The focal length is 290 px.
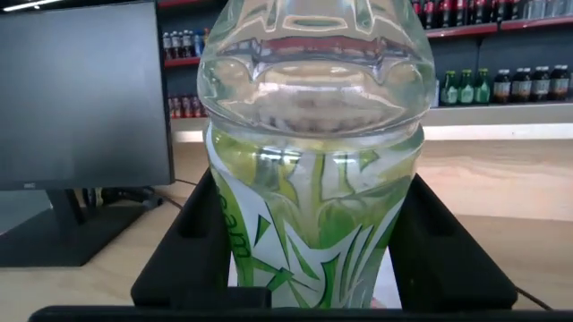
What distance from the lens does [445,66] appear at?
1.66 m

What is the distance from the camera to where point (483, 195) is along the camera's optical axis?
0.48m

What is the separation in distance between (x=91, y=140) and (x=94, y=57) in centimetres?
13.4

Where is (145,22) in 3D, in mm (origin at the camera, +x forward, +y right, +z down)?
(453, -213, -216)

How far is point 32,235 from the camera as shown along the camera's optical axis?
55.6 cm

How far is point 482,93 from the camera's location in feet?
3.91

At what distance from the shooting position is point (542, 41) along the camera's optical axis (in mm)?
1551

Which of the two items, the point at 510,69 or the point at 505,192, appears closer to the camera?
the point at 505,192

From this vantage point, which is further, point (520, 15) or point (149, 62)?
point (520, 15)

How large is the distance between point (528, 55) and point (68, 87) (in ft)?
6.77

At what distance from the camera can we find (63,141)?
495 mm

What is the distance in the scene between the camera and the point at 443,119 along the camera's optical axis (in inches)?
15.72

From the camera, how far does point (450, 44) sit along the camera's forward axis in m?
1.63

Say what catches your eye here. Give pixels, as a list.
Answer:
- bottle (312,179)

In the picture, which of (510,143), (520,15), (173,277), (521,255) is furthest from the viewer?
(520,15)

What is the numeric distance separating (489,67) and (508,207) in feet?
5.00

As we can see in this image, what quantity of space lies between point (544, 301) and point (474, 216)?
18.2 centimetres

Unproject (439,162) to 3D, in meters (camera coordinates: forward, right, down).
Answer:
(0.489, 0.258, 0.000)
